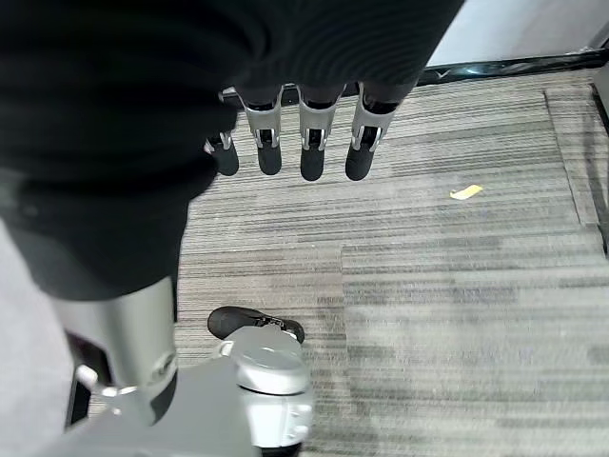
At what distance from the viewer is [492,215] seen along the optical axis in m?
0.596

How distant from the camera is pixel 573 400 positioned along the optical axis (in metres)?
0.506

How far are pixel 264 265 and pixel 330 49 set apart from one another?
0.592 metres

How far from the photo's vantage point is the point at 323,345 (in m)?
0.588

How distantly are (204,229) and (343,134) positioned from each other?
39.5 centimetres

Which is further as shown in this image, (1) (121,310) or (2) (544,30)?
(2) (544,30)

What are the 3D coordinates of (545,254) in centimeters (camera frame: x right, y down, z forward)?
(48.1, 2.0, 56.2)

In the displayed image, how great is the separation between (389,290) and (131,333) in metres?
0.574

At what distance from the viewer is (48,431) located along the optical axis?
583mm

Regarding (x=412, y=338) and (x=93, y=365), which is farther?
(x=412, y=338)

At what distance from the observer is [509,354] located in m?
0.532

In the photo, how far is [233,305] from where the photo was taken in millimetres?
644

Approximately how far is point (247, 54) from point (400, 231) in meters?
0.603

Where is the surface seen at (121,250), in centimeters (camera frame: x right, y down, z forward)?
(-3.6, 0.2, 6.4)

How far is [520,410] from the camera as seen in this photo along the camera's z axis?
1.696 ft

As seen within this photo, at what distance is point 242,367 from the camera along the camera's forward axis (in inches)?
11.84

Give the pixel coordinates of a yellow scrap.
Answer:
(464, 192)

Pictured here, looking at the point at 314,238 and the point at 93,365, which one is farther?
the point at 314,238
